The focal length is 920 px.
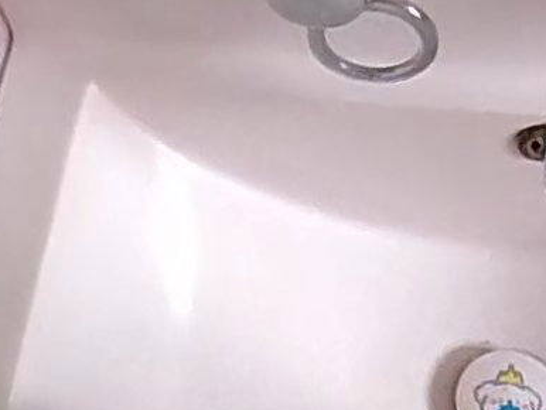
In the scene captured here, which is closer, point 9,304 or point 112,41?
point 9,304

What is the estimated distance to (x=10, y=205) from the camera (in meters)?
0.491

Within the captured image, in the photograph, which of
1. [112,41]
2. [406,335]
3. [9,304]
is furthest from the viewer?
[406,335]

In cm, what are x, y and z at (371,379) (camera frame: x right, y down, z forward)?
(6.1, 10.7, 57.1)

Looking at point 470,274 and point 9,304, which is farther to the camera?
point 470,274

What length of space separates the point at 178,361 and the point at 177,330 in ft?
0.057

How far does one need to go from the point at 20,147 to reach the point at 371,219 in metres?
0.215

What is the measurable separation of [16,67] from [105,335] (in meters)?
0.155

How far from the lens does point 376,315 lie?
578 millimetres

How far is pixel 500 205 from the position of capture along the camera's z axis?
57.8 cm

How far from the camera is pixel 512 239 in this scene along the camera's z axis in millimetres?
576

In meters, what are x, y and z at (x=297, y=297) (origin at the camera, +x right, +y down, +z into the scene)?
(0.016, 0.057, 0.573)

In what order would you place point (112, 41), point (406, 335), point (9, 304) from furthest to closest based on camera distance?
1. point (406, 335)
2. point (112, 41)
3. point (9, 304)

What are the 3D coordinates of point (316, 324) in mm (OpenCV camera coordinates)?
(27, 73, 573)

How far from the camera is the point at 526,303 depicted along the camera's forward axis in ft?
1.875

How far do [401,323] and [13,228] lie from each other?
239 millimetres

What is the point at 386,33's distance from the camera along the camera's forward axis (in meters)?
0.403

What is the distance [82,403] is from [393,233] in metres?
0.214

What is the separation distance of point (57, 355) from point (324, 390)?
0.553ft

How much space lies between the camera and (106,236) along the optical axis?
0.511 metres

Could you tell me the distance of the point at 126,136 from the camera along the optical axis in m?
0.528

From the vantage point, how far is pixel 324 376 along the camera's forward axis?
0.568 m
